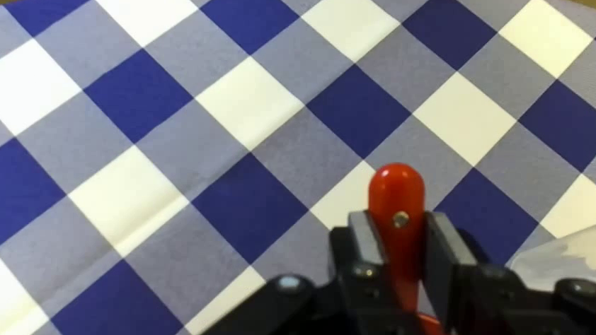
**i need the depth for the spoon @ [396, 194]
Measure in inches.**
Looks like 6.0 in.

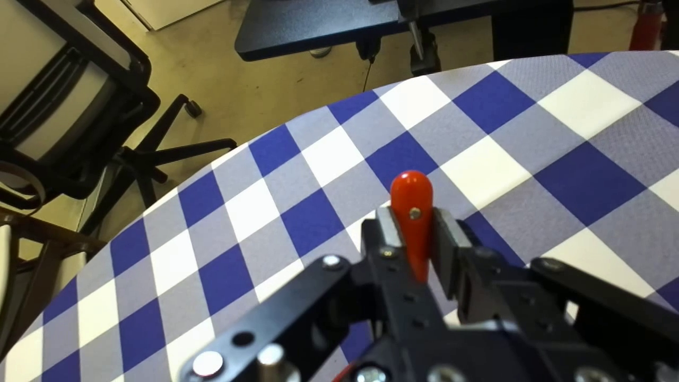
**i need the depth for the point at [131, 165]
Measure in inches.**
Looks like 49.8 in.

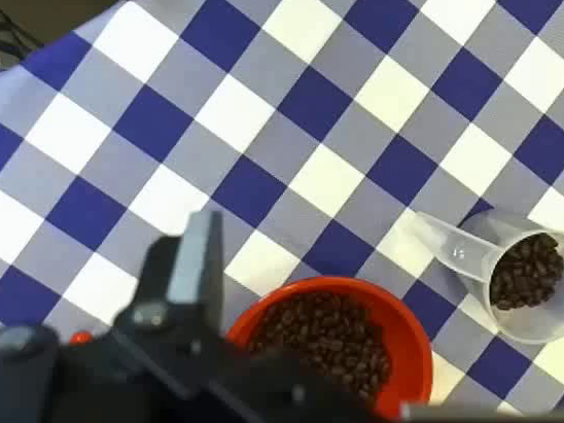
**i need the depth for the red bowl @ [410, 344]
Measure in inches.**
Looks like 22.6 in.

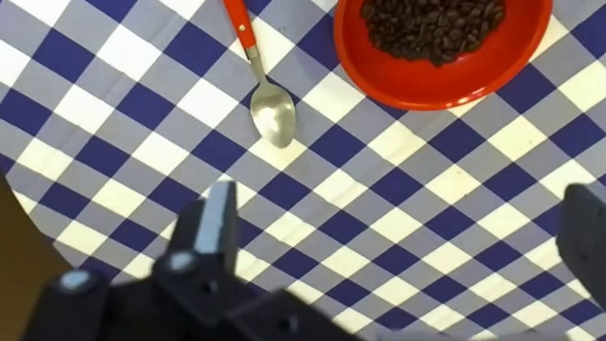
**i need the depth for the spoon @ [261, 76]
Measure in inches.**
Looks like 20.7 in.

